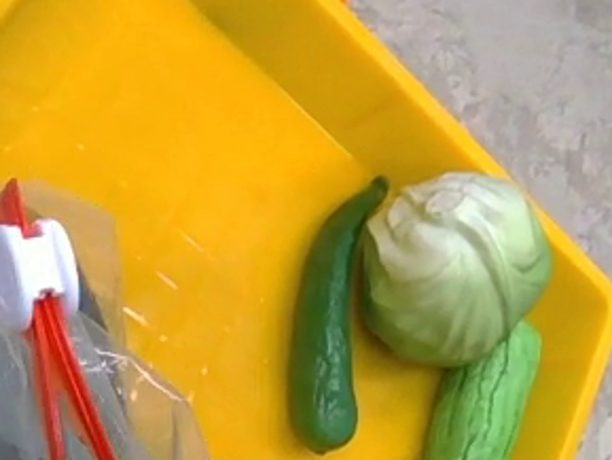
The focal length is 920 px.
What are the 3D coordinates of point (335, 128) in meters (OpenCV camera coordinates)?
(0.014, -0.055, 0.520)

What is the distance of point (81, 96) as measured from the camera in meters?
0.435

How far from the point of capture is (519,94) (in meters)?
0.648

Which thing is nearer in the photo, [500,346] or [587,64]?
[500,346]

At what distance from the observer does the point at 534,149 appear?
644mm

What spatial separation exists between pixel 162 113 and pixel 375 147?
124mm

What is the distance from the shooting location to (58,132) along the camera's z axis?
16.59 inches

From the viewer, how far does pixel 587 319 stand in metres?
0.546

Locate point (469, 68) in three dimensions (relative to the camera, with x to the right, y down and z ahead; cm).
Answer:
(9.9, -10.0, 62.1)

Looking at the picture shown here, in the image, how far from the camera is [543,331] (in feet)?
1.819

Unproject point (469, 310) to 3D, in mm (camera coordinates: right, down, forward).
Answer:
(76, 40, 460)

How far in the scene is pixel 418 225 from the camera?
462 millimetres

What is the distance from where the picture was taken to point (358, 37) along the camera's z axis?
470 millimetres

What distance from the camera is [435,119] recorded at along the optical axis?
1.617 ft

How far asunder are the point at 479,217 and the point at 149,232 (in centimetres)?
15.7

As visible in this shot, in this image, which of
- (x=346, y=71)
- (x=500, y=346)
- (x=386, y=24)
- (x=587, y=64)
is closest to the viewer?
(x=346, y=71)

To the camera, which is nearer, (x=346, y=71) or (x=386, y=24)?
(x=346, y=71)

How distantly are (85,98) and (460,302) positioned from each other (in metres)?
0.204

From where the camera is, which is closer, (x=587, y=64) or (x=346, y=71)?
(x=346, y=71)

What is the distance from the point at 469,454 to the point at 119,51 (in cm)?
27.3

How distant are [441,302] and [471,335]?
2.7 cm

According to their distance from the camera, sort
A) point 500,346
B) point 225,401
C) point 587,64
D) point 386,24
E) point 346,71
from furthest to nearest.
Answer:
point 587,64 → point 386,24 → point 500,346 → point 346,71 → point 225,401

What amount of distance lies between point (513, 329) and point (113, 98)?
0.251 m
